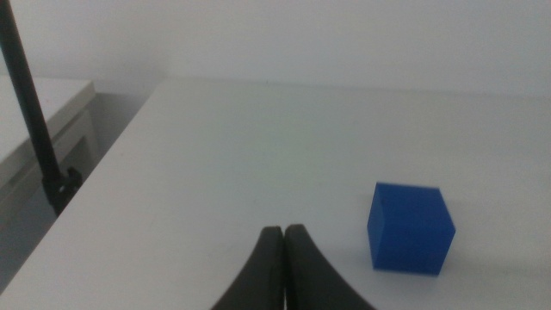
Question: If the black pole near <31, 102> stays put and the blue cube near <410, 228> is nudged so they separate, which way is the blue cube near <410, 228> nudged, left or right, as the camera sees it?
A. left
B. right
Answer: B

Question: Dragging the blue cube near <410, 228> to the right in the image: away from the centre or toward the centre?
A. away from the centre
B. toward the centre
Answer: A

